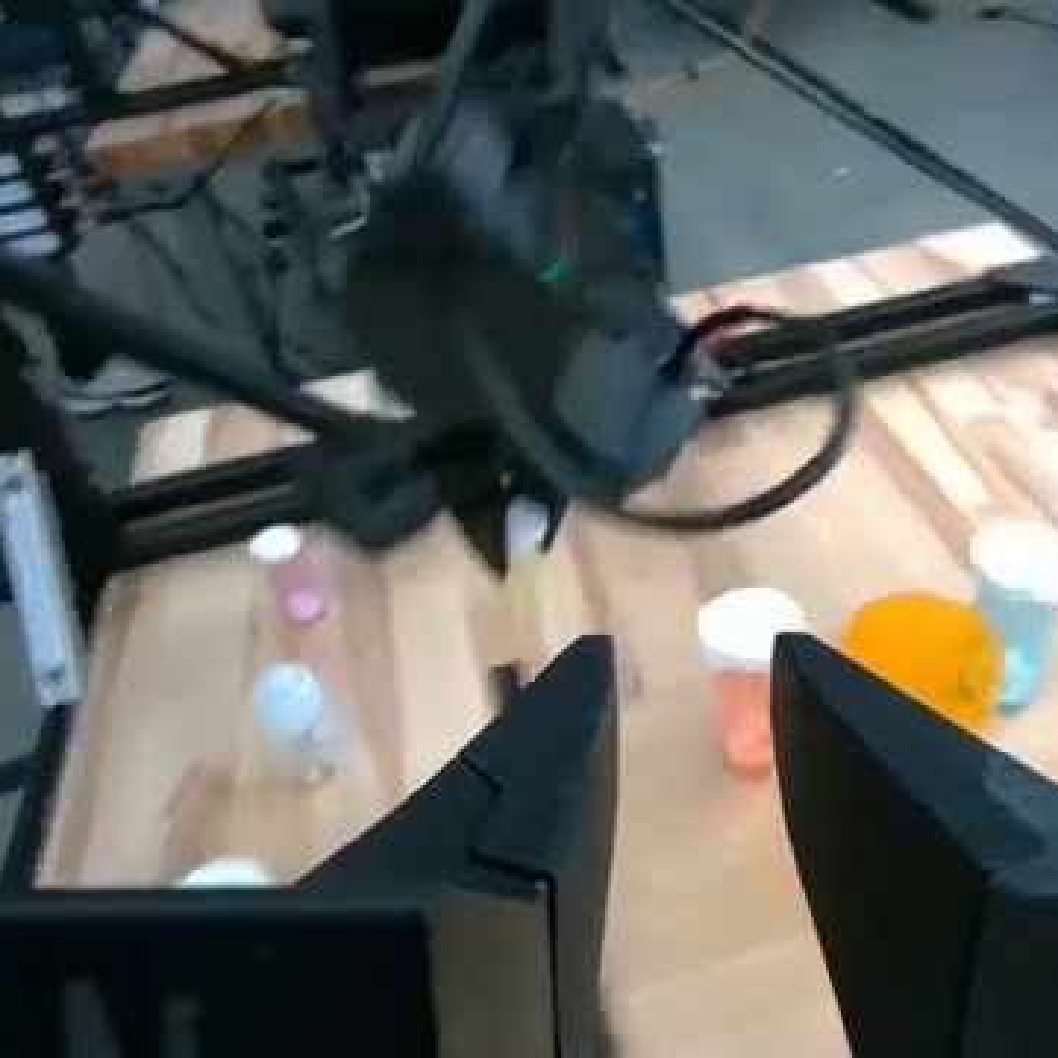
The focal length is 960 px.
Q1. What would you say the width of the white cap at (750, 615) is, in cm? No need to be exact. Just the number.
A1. 3

